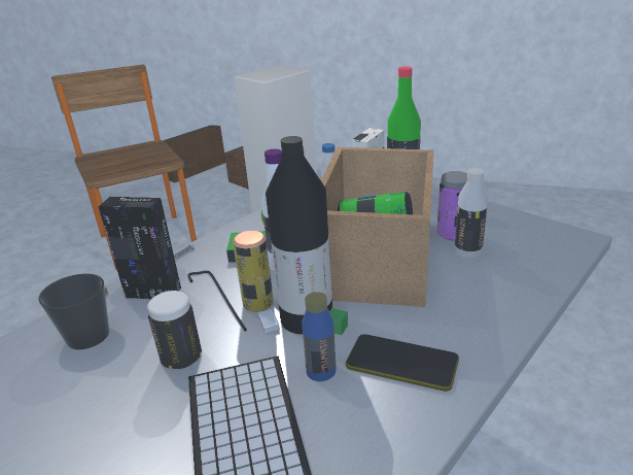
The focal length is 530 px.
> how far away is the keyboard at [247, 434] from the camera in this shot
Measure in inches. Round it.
~27 in
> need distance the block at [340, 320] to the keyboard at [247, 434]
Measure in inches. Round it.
~9 in
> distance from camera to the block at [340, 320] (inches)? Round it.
~33 in
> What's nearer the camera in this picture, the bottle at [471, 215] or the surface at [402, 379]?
the surface at [402, 379]
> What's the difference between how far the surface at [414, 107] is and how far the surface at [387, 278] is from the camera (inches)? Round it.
~11 in
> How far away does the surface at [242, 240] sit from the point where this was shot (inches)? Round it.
~34 in
